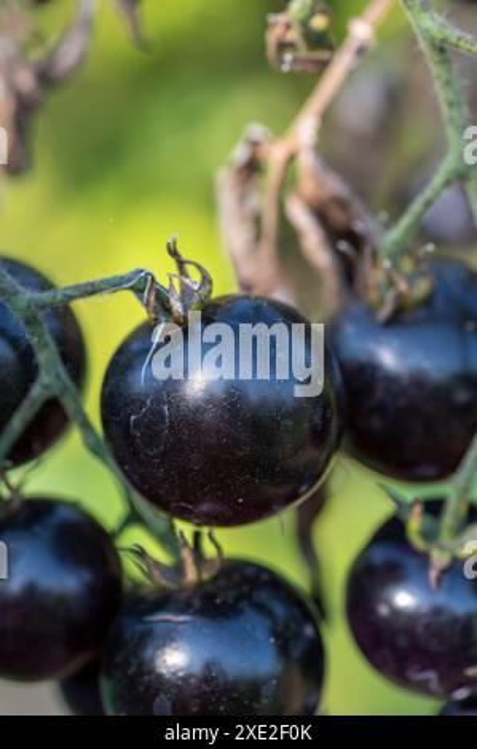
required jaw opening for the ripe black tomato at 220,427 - 1.5 inches.
